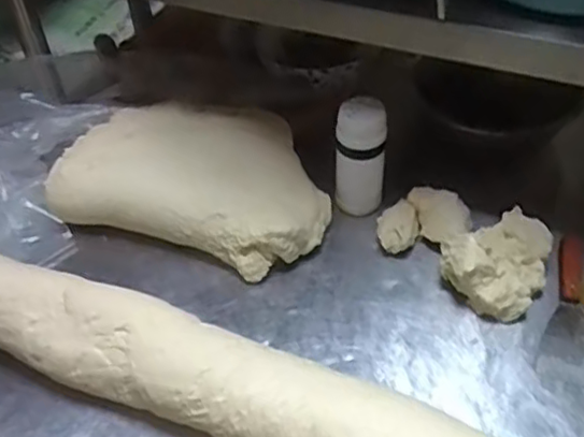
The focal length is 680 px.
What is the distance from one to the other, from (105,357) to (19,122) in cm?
46.2

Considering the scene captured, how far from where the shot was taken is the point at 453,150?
1023 mm

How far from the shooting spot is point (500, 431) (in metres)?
0.712

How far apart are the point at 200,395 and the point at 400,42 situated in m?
0.423

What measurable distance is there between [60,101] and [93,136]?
8.5 centimetres

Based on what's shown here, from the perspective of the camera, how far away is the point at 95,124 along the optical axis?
1025 mm

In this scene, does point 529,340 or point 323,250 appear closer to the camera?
point 529,340

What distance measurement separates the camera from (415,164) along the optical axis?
1.040m

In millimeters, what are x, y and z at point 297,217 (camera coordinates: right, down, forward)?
(6, -1, 862)

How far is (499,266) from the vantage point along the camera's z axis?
803 millimetres

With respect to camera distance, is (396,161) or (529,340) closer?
(529,340)

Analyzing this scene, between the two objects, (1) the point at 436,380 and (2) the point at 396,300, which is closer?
(1) the point at 436,380

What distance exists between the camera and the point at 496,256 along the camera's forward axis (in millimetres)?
811

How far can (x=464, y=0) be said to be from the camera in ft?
2.374

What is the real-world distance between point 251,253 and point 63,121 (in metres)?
0.394

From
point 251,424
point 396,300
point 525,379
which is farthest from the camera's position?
point 396,300

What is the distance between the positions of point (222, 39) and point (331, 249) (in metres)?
0.397

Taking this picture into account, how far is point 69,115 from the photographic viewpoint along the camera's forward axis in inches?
40.80

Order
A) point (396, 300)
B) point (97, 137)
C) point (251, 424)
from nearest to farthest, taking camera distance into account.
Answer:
point (251, 424) → point (396, 300) → point (97, 137)

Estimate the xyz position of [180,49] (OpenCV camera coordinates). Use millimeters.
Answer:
(-176, -265, 1088)

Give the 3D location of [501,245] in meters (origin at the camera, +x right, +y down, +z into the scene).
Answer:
(0.250, 0.033, 0.823)

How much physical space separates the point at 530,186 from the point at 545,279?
21.4 cm

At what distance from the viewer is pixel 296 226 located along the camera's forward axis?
851mm
